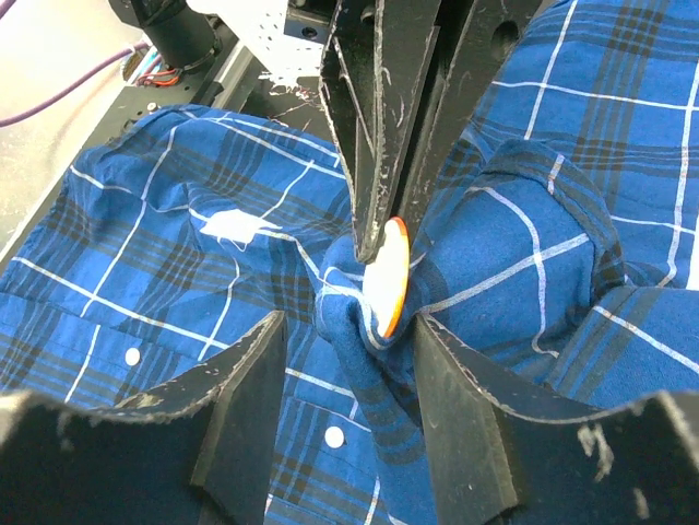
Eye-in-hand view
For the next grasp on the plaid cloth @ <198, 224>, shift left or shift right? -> Left.
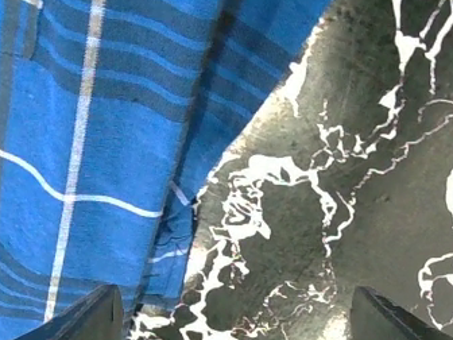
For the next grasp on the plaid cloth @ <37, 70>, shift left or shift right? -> Left.
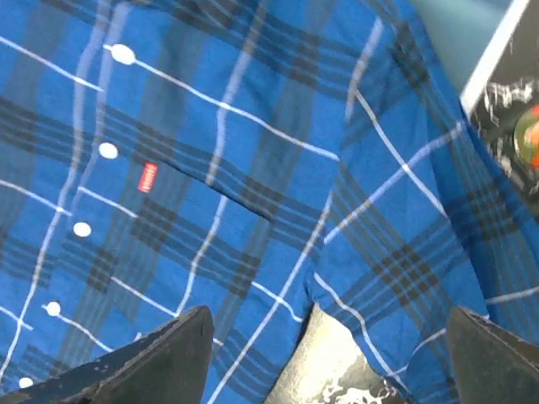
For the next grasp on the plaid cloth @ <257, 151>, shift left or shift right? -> Left.
